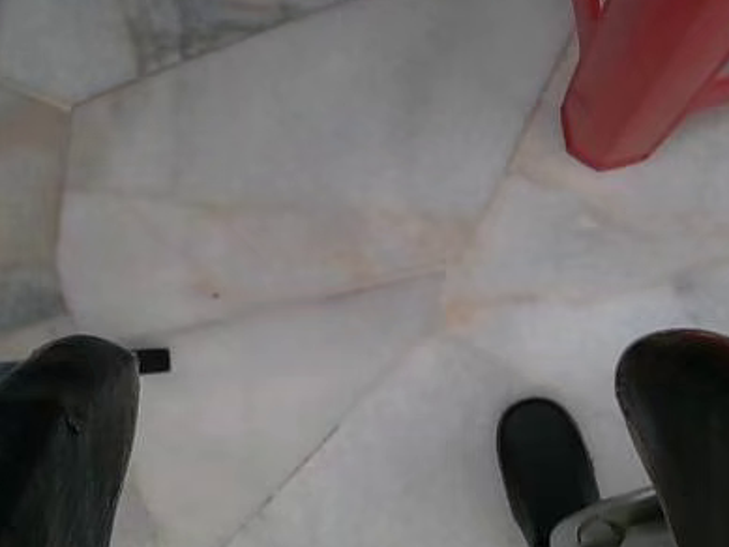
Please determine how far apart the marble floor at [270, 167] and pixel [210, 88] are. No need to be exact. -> Estimated: 9 centimetres.
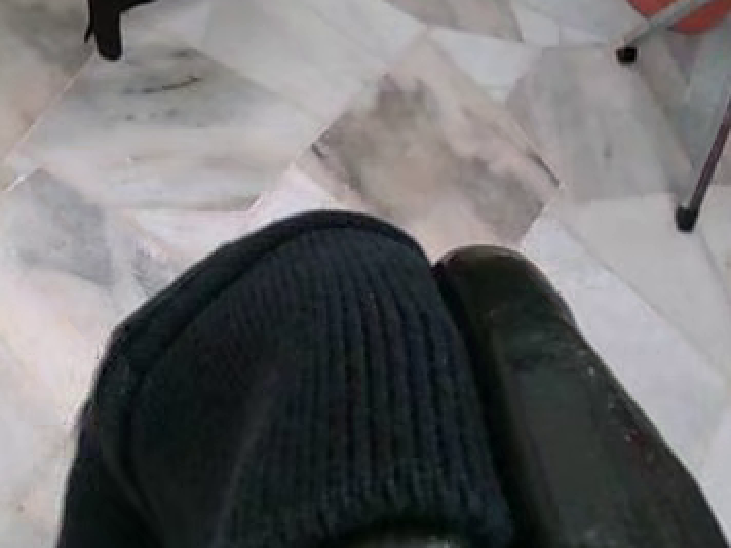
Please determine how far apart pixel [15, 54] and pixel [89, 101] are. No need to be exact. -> Estimated: 13 centimetres.
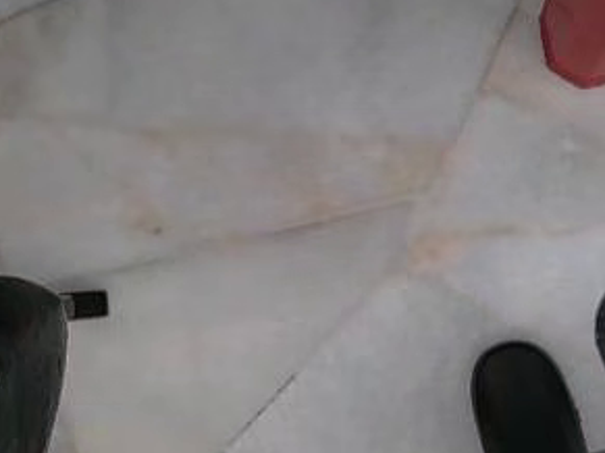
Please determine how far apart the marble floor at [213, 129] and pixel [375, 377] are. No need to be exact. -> Estimated: 23 centimetres.
